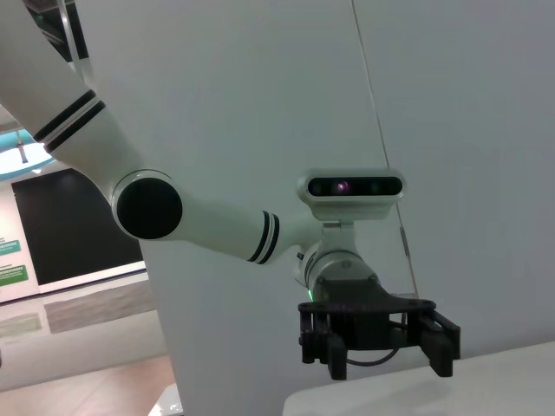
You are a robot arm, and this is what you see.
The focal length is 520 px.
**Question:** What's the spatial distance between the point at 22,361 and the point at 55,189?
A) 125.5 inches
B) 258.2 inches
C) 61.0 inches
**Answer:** C

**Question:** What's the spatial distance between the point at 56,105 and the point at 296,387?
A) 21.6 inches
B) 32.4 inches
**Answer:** A

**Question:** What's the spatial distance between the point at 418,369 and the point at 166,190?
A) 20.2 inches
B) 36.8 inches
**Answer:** A

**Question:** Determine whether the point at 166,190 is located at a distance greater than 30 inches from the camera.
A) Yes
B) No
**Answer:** B

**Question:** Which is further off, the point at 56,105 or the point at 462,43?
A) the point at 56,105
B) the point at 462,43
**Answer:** B

